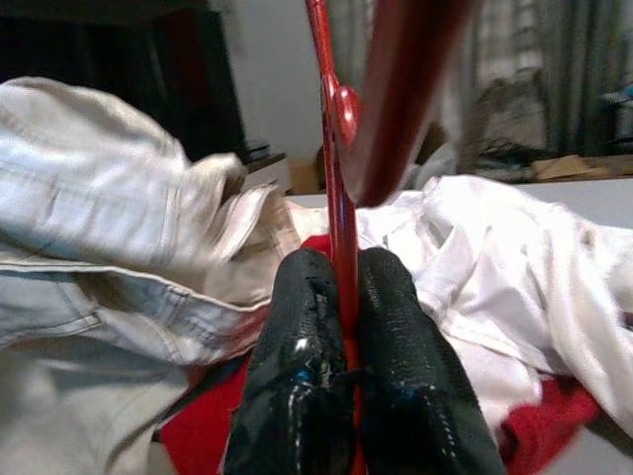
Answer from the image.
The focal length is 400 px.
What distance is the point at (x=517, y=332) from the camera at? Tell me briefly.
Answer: 254 mm or so.
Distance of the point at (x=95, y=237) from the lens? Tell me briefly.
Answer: 259 mm from the camera.
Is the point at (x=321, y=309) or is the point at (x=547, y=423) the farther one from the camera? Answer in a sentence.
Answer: The point at (x=547, y=423) is the more distant one.
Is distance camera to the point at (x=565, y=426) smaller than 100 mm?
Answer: no
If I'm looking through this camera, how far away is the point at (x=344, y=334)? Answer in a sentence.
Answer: It's 73 mm away.
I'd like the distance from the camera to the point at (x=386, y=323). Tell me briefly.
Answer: Approximately 67 mm.
